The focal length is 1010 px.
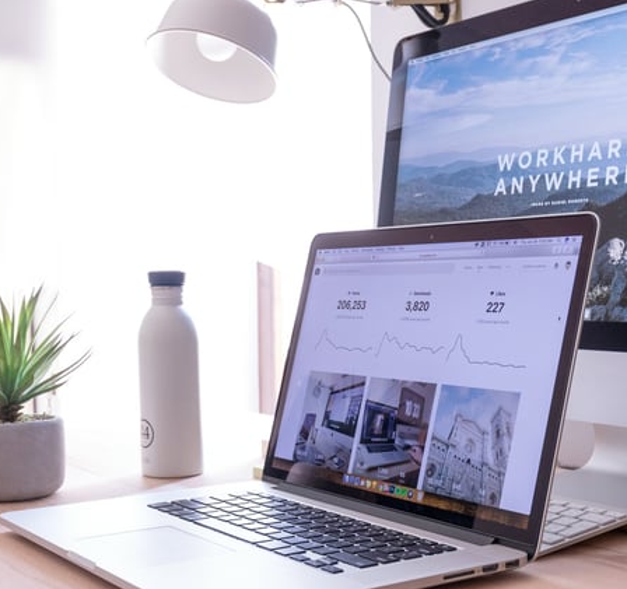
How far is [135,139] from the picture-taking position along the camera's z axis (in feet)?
7.86

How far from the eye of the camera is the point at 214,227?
2.45 m

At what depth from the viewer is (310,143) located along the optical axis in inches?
92.5

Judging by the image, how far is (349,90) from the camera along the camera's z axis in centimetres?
225

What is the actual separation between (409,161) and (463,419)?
1.46ft

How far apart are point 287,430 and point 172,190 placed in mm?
1569

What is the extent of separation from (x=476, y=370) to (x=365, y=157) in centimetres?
146

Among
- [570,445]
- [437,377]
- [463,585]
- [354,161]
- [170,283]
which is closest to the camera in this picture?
[463,585]

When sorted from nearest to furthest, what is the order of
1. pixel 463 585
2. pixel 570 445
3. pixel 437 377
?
pixel 463 585 < pixel 437 377 < pixel 570 445

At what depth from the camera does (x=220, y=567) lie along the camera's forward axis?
0.65 metres

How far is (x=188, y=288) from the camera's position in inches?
95.9

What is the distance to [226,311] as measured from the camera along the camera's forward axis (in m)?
2.46

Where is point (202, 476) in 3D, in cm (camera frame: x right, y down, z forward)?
(-12, 19, 106)

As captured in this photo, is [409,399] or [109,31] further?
[109,31]

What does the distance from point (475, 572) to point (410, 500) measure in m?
0.13

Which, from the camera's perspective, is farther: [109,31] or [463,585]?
[109,31]

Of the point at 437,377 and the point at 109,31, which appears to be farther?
the point at 109,31

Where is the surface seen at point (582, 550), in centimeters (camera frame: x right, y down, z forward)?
(21, 20, 76)

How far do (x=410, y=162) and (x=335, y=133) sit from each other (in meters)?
1.16

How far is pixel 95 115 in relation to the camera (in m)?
2.37

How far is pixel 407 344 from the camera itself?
2.77ft

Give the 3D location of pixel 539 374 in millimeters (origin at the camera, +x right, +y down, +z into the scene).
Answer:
(165, 58, 730)

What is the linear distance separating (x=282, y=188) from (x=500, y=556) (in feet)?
5.89
